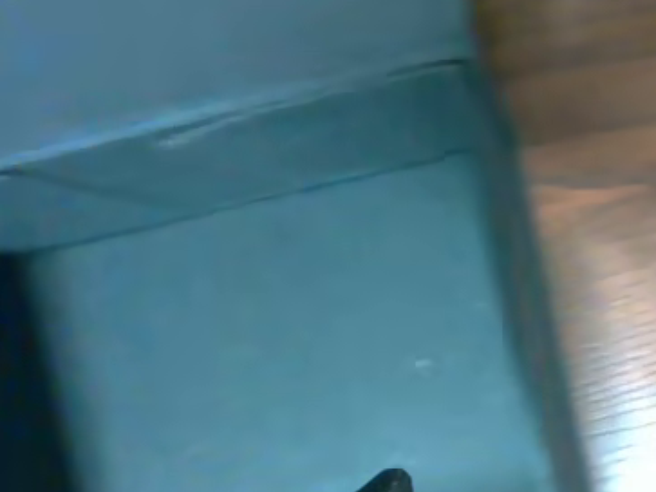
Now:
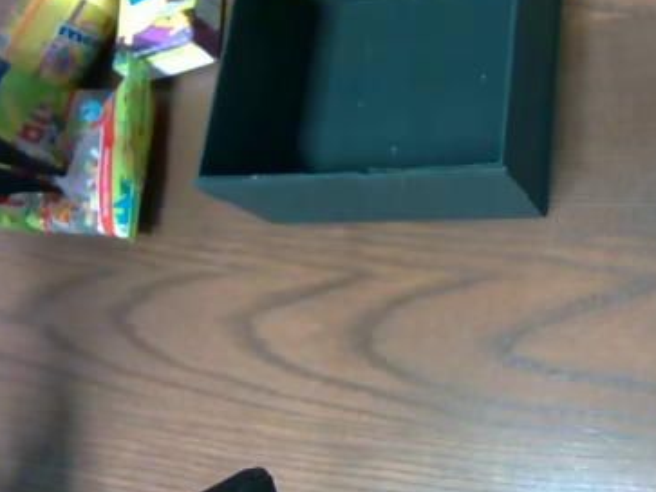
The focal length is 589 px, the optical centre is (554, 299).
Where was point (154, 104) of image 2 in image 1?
out of view
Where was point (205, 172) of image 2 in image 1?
out of view
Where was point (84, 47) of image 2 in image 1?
out of view
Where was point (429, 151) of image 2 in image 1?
out of view
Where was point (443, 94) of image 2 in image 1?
[349, 411]
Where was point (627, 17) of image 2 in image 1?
[641, 191]
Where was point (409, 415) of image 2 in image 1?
out of view
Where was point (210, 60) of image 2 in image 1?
out of view
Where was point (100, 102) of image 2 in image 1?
out of view
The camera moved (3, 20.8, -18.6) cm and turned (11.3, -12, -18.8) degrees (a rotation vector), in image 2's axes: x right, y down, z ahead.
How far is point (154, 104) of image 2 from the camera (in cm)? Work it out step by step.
Match in image 1: out of view, so can't triangulate
Estimated depth ≈ 47.3 cm
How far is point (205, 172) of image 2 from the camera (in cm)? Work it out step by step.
Match in image 1: out of view, so can't triangulate
Estimated depth ≈ 35.2 cm
